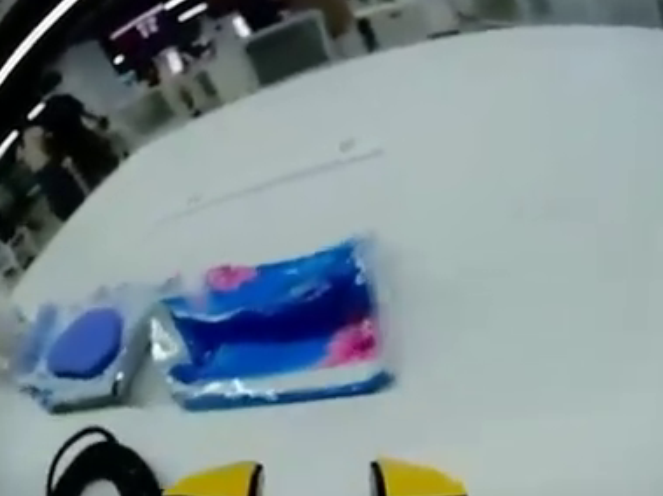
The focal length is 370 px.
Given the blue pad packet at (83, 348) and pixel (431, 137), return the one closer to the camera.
That would be the blue pad packet at (83, 348).
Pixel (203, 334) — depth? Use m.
That's 0.202 m.
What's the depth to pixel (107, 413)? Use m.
Depth: 0.201 m.
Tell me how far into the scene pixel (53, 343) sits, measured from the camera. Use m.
Around 0.279 m.
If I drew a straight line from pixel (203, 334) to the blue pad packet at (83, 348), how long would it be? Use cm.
~14.3 cm
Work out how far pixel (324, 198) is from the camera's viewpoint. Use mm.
Roughly 314 mm from the viewpoint.
